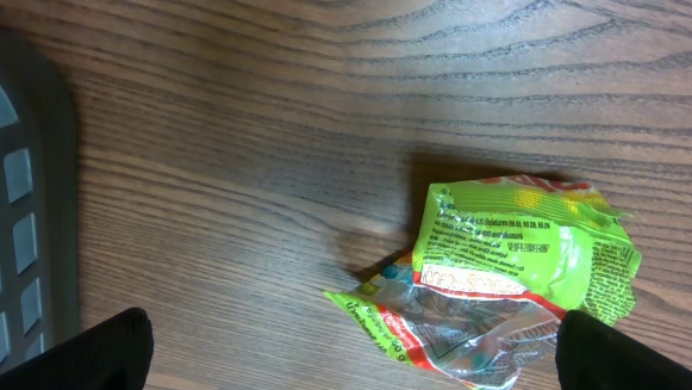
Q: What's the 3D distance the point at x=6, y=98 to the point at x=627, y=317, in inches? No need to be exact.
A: 13 inches
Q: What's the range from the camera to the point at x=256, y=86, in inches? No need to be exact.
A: 8 inches
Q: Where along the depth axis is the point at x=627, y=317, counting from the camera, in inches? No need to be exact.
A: 9 inches
